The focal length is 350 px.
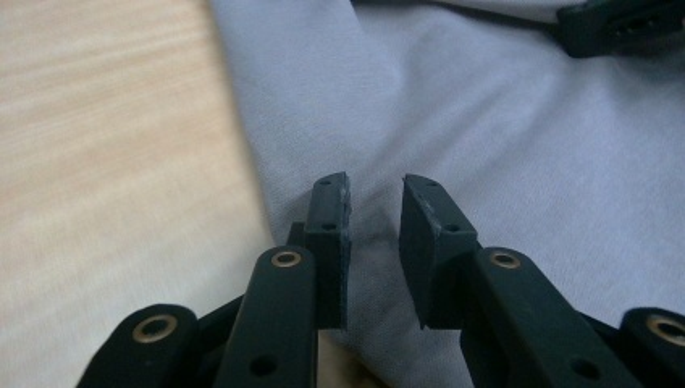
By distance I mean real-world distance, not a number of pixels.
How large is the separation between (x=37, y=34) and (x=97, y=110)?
5.4cm

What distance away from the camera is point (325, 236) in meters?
0.07

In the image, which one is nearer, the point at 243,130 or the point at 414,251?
the point at 414,251

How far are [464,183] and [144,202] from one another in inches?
4.13

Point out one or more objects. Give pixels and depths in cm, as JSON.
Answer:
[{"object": "pants", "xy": [503, 122], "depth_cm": 13.5}]

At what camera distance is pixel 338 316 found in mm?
79

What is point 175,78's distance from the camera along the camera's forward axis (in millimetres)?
142

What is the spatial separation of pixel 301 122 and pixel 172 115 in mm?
51

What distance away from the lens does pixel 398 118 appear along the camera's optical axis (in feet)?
0.43

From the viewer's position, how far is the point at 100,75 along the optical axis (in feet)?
0.46

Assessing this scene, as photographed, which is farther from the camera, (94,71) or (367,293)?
(94,71)

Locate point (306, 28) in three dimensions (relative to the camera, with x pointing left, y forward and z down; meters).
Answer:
(0.016, 0.157, -0.074)

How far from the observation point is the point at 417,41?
0.540 feet

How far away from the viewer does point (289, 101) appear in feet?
0.42

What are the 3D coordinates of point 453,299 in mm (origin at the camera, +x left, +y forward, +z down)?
(-24, 77, 23)

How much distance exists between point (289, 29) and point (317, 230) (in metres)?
0.11

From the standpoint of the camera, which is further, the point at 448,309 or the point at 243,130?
the point at 243,130

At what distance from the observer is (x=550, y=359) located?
1.87 inches
